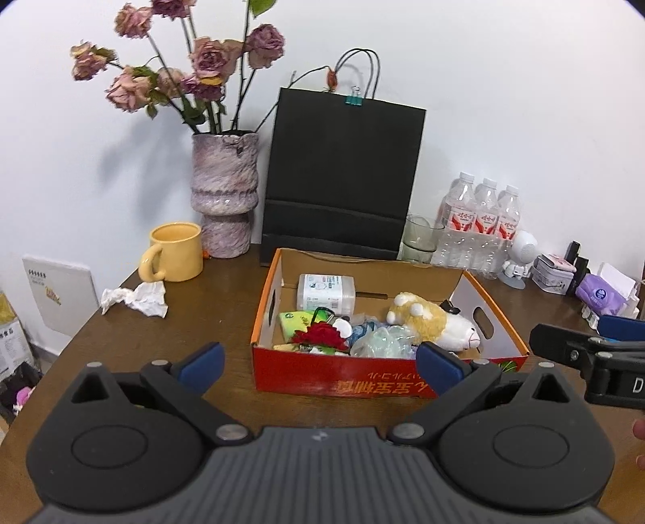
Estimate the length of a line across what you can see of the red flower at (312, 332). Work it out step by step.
Physical size ~ 5.6 cm
Edges: (296, 330), (342, 338)
Apparent size = sqrt((342 - 296)**2 + (338 - 330)**2) = 47 px
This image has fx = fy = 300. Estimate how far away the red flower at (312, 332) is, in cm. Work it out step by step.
Distance = focal length * physical size / apparent size = 300 * 5.6 / 47 = 35.7 cm
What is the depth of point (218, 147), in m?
0.456
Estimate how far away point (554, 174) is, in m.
0.561
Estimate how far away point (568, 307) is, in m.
0.567
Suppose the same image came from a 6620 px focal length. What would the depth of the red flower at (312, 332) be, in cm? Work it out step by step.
Distance = focal length * physical size / apparent size = 6620 * 5.6 / 47 = 788.8 cm
